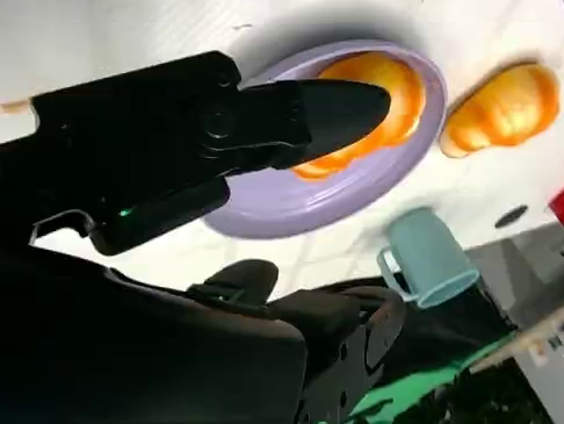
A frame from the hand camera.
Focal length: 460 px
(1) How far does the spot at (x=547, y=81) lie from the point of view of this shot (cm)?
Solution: 34.9 centimetres
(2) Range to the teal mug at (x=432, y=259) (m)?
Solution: 0.479 metres
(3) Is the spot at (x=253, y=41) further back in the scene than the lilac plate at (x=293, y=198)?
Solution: no
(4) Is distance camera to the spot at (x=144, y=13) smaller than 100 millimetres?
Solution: no
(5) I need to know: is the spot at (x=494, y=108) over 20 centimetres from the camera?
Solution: yes
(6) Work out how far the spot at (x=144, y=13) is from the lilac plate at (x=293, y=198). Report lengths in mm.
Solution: 194 millimetres
